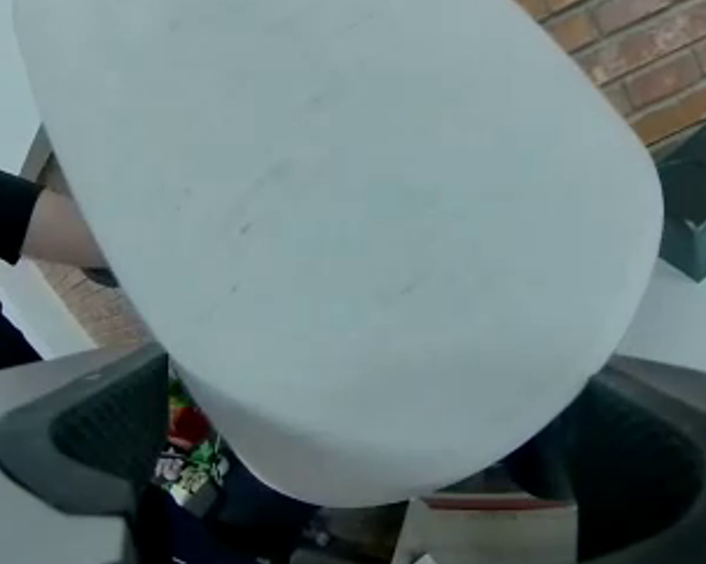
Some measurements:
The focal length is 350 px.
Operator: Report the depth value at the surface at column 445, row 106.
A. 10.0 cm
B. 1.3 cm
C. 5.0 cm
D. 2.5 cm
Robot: C.
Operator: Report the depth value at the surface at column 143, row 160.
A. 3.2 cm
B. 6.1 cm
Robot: B.
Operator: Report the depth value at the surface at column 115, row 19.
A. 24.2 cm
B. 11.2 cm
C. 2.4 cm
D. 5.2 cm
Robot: D.
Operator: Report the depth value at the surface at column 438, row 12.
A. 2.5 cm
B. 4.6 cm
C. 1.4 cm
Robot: B.
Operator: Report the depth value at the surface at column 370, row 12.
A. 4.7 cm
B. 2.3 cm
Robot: A.
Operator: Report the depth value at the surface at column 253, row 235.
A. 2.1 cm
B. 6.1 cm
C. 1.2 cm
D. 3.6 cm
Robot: B.
